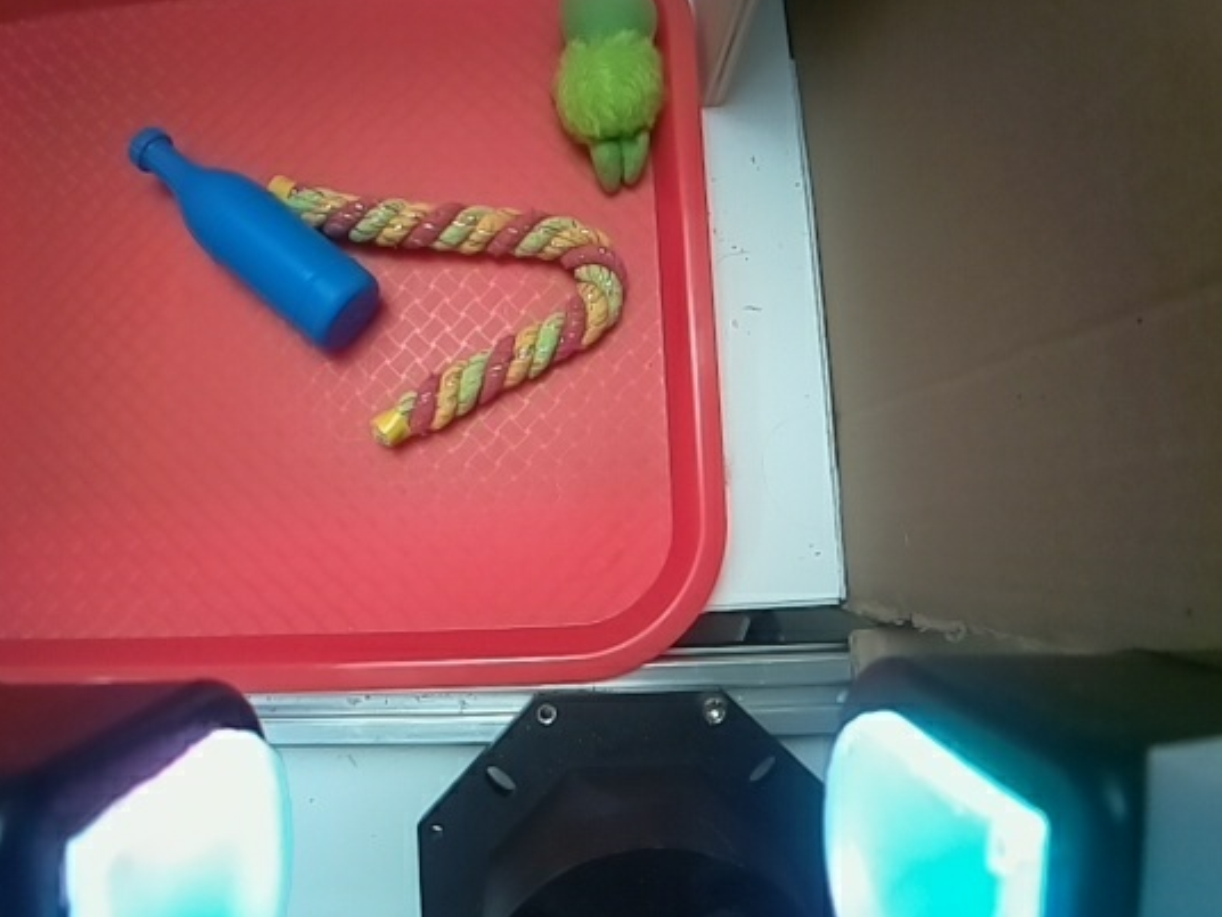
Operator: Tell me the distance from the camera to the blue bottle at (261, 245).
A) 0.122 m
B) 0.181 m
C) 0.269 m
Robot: C)
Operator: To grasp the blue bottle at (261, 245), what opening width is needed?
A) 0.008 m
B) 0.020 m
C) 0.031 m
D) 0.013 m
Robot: C)
